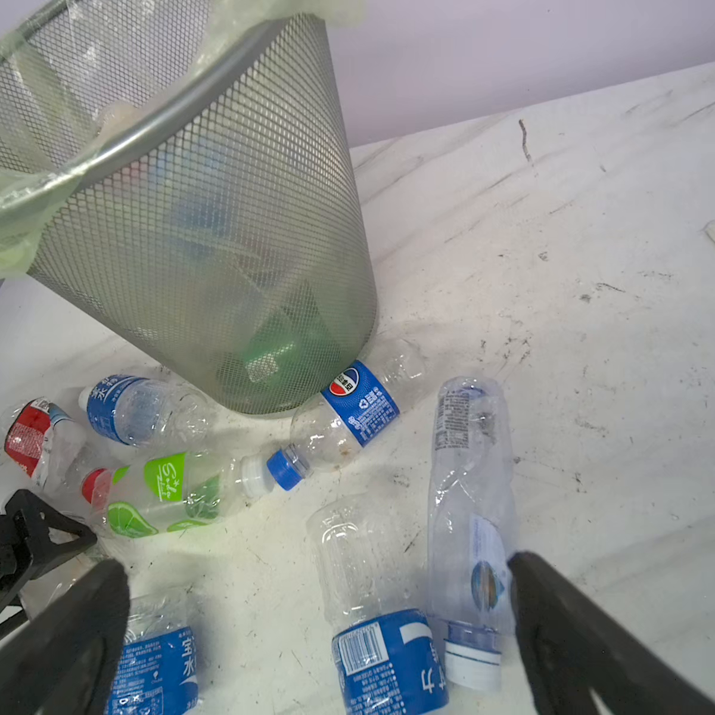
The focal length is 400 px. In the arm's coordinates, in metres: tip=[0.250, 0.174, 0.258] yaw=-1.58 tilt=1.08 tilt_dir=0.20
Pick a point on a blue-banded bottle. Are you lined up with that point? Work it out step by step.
Blue-banded bottle: at (357, 403)
Spot straight below the gripper: (426, 604)
Error right in the image ≈ -0.030 m
Error up in the image ≈ 0.129 m
Image right, in the arm's axes = (cos(yaw), sin(yaw)) = (cos(-1.58), sin(-1.58)) = (-0.009, -1.000)
Image up, in the arm's axes = (-sin(yaw), cos(yaw)) = (1.000, -0.009)
Move = error right × image right + error up × image up = -0.030 × (-0.009, -1.000) + 0.129 × (1.000, -0.009) = (0.129, 0.029) m
New position = tip + move = (0.250, 0.174) + (0.129, 0.029) = (0.379, 0.203) m
Length of the move = √(0.129² + 0.029²) = 0.132 m
Lined up (within 0.02 m)? 0.132 ≥ 0.02, so no
